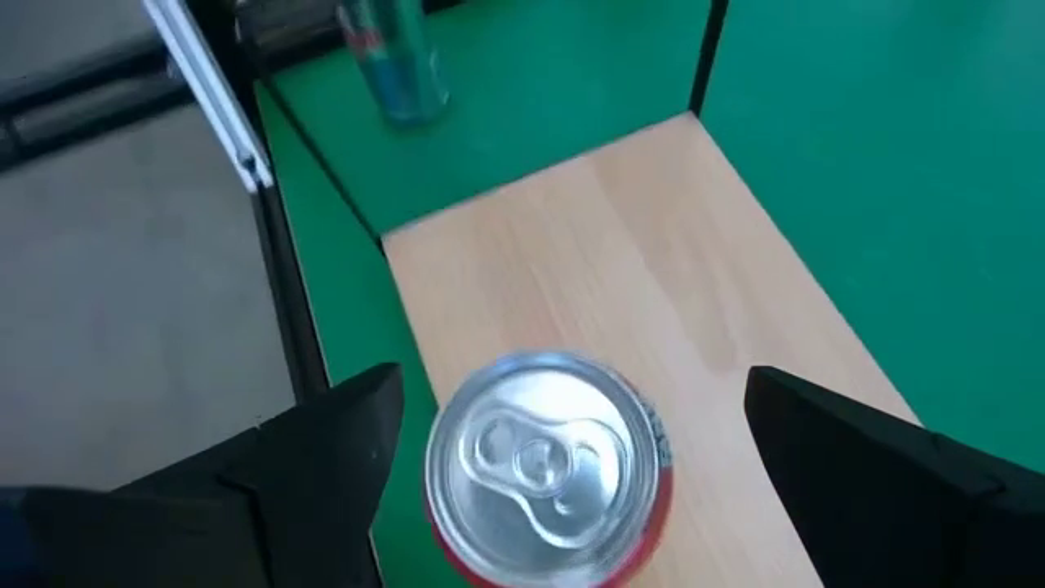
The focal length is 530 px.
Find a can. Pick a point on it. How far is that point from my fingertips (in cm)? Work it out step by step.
Where the fingertips would meet: at (576, 387), depth ≈ 10.9 cm
Can: at (400, 40), depth ≈ 34.9 cm
Forward = object depth - fingertip depth = 34.9 - 10.9 = 24.0 cm
Right of the fingertips ≈ -9.2 cm
Down from the fingertips ≈ -18.9 cm
Total distance = √(forward² + right² + down²) = √(24.0² + (-9.2)² + (-18.9)²) = 31.9 cm
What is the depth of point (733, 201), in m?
0.290
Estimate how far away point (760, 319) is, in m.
0.258
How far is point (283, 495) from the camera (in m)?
0.064
